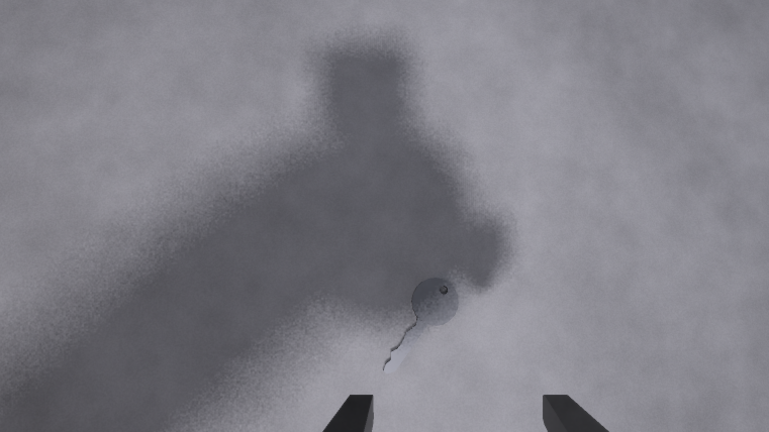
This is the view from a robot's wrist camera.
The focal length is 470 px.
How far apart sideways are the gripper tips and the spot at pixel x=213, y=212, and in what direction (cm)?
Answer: 10.9 centimeters to the left
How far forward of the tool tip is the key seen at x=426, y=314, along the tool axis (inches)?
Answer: 3.6 inches
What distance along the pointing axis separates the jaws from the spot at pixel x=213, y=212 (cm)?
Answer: 9.2 centimeters
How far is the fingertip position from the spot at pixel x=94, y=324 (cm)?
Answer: 16.9 centimeters
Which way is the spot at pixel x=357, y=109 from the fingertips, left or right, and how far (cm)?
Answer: 4.4 centimeters to the left
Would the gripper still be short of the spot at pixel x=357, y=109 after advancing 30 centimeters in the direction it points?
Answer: No
